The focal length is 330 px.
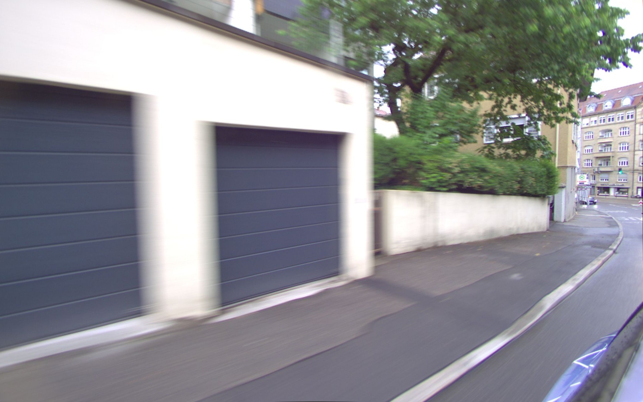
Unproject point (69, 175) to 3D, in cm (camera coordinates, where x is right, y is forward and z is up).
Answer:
(-235, 315, 20)

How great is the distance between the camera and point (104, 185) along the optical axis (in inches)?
130

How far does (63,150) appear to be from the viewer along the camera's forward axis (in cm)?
310

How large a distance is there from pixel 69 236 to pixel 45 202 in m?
0.36

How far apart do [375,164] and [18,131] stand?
7188 mm

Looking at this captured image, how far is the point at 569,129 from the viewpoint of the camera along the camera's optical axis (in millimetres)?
18210

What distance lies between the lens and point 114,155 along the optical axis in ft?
11.0

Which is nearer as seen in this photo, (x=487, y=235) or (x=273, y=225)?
(x=273, y=225)

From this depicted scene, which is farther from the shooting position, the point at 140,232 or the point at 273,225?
the point at 273,225

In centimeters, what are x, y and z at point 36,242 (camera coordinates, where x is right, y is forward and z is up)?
(-254, 300, -40)

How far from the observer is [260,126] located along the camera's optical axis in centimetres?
445

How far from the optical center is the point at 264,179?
4543 mm

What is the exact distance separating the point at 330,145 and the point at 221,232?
6.99 ft

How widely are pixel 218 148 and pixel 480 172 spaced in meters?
7.82

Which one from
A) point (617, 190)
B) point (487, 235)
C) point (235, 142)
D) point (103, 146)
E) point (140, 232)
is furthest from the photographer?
point (617, 190)

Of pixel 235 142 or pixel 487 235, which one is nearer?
pixel 235 142

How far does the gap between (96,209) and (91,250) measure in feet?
1.28

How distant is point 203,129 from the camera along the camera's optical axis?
4.01m

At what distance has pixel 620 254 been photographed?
29.5 feet

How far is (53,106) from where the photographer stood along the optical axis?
304cm

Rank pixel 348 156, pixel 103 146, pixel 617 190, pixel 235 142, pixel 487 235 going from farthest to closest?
pixel 617 190, pixel 487 235, pixel 348 156, pixel 235 142, pixel 103 146

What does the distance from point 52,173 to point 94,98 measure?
777 millimetres

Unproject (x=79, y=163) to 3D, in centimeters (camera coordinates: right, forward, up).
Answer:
(-228, 319, 31)
